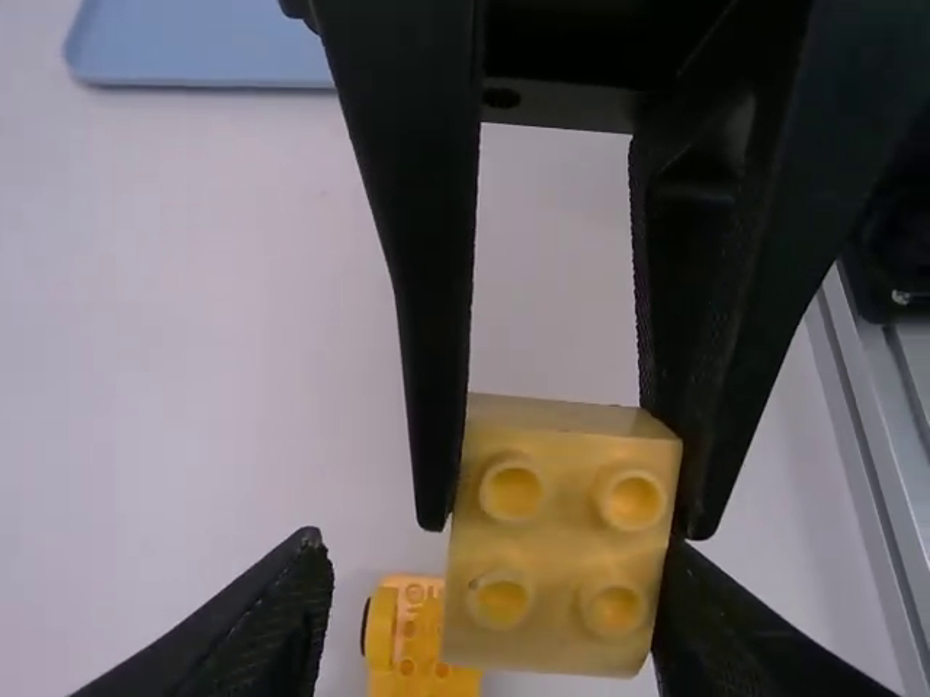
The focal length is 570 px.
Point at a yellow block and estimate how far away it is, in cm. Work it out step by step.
Pixel: (564, 540)
Endpoints: (452, 523), (664, 553)
Span in pixels = sqrt((664 - 452)^2 + (553 - 523)^2) = 214 px
Real span ≈ 3.1 cm
Depth = focal length * real span / span in pixels = 570 * 3.1 / 214 = 8.3 cm
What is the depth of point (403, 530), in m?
0.303
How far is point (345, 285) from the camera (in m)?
0.361
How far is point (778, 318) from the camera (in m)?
0.068
